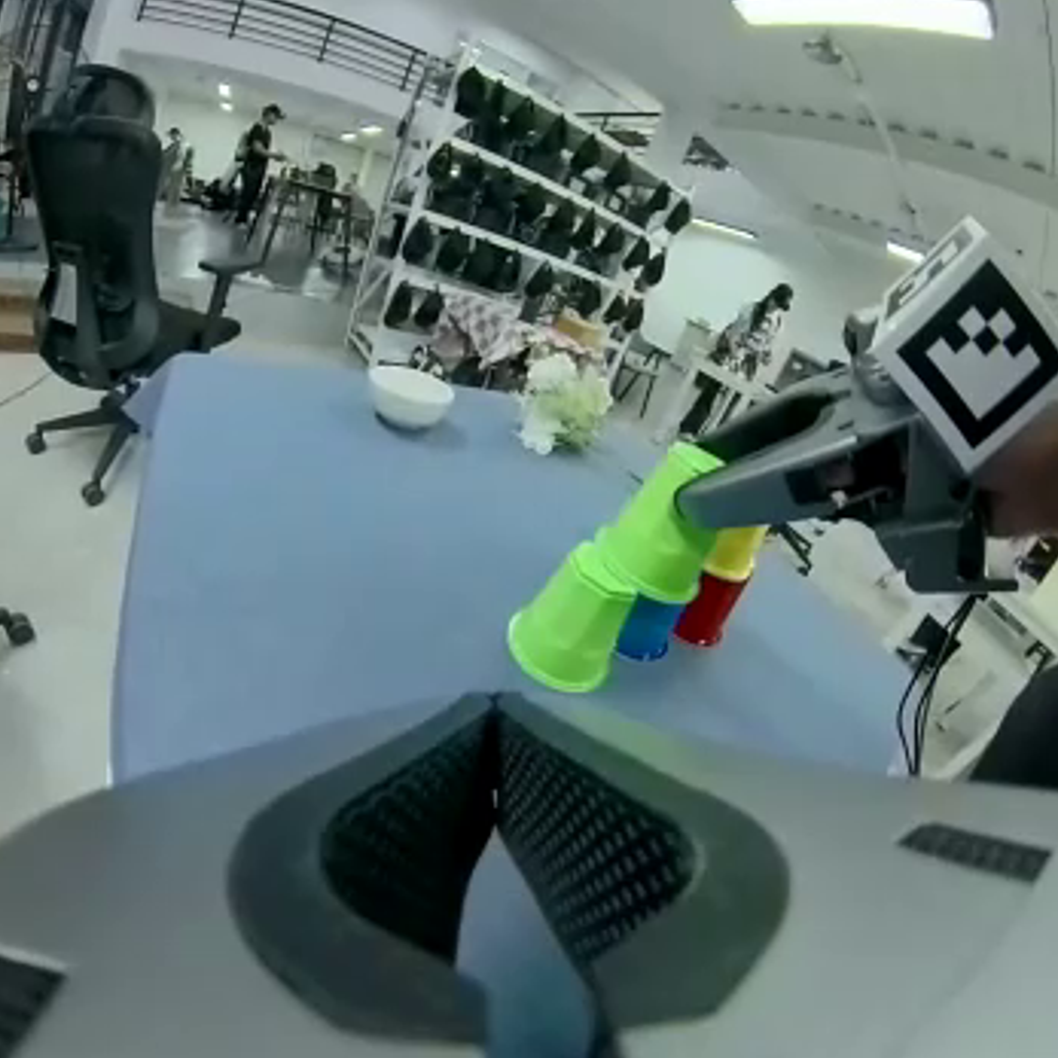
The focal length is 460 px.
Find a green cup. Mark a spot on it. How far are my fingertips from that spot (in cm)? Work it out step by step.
Where the fingertips would meet: pixel (515, 686), depth ≈ 11.0 cm
Green cup: pixel (565, 632), depth ≈ 26.7 cm
Forward = object depth - fingertip depth = 26.7 - 11.0 = 15.7 cm
Right of the fingertips ≈ 4.1 cm
Down from the fingertips ≈ 4.2 cm
Distance = sqrt(forward^2 + right^2 + down^2) = sqrt(15.7^2 + 4.1^2 + 4.2^2) = 16.8 cm
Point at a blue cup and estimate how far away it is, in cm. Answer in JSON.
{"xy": [644, 632], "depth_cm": 31.0}
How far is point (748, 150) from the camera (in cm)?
331.5
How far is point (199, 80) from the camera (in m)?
3.280
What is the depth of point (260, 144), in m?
3.657
